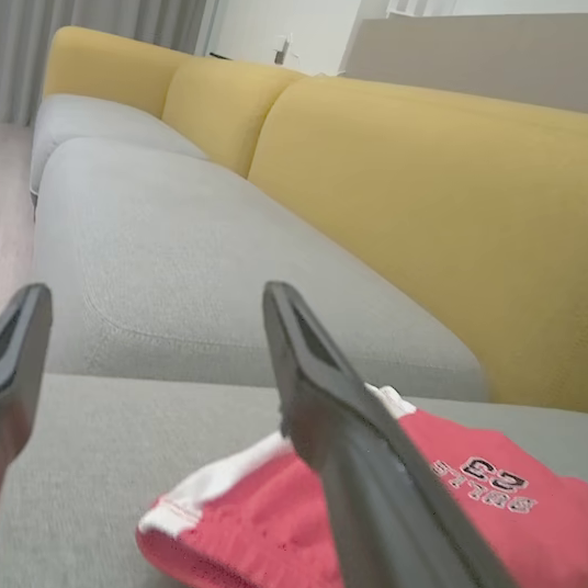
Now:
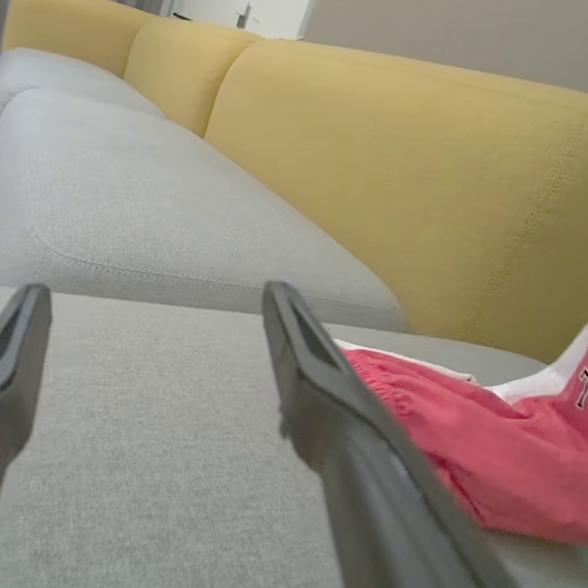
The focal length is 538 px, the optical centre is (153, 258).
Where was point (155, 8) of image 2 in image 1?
[190, 47]
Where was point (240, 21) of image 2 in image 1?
[278, 57]
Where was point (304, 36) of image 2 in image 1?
[346, 71]
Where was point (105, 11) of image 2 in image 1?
[142, 54]
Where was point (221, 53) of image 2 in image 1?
[261, 92]
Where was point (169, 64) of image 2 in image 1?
[209, 104]
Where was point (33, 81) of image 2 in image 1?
[75, 130]
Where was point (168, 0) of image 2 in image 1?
[203, 39]
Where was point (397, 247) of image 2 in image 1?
[469, 298]
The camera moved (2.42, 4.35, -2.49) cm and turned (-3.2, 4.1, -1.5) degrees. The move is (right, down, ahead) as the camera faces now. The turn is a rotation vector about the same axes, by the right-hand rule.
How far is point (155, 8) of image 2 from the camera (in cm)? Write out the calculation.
Match in image 1: (190, 47)
Lens distortion: small
Corrected for the turn = (190, 47) rotated by (3.2, -4.1, 1.5) degrees = (158, 13)
Shift in y = 13 - 8 = 5 px, too small to triangulate
Depth ≈ 343.9 cm
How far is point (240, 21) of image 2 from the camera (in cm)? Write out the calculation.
Match in image 1: (278, 57)
Lens distortion: small
Corrected for the turn = (278, 57) rotated by (3.2, -4.1, 1.5) degrees = (246, 28)
Shift in y = 28 - 21 = 7 px, too small to triangulate
Depth ≈ 226.1 cm
